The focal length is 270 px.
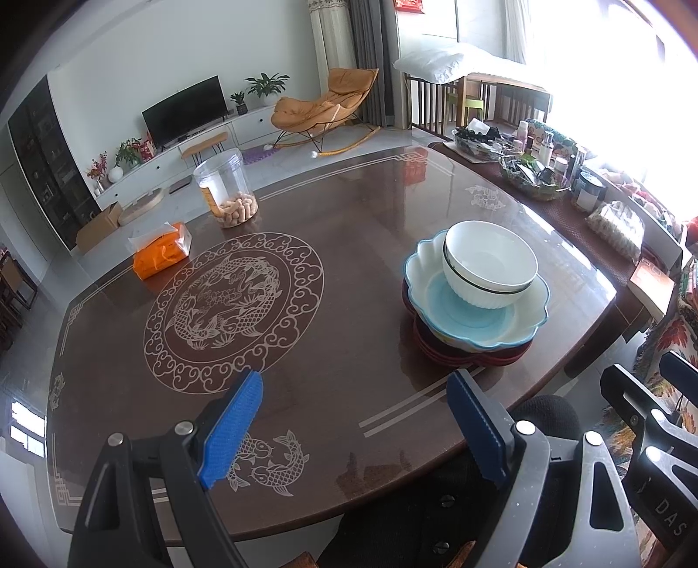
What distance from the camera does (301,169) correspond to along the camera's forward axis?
1709mm

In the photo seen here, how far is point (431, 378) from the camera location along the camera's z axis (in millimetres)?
308

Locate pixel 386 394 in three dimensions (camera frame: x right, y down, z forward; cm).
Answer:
(3.9, 11.1, 30.3)

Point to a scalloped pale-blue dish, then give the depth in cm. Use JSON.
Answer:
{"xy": [502, 321], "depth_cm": 28.9}

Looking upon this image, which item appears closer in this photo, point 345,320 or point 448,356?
point 448,356

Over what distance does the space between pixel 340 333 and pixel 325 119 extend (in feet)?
5.933

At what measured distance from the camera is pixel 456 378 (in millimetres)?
103

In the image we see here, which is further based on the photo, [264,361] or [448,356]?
[264,361]

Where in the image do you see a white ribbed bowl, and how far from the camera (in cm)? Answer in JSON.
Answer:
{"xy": [490, 267], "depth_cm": 29.1}

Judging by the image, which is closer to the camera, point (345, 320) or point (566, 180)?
point (345, 320)

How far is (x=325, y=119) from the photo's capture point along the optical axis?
1577 mm

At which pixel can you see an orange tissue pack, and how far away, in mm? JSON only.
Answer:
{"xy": [162, 254], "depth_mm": 479}

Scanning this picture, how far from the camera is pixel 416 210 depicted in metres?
0.513

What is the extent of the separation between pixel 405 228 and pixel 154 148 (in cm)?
295.6

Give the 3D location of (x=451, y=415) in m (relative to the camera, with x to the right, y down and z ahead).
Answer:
(0.113, 0.132, 0.276)

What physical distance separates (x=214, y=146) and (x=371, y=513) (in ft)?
9.687

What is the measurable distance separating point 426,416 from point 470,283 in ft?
0.511

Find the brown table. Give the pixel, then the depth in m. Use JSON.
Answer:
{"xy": [349, 271], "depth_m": 0.428}

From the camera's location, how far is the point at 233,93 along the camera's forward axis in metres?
1.922

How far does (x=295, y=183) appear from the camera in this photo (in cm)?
64.1

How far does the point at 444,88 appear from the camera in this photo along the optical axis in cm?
160.7
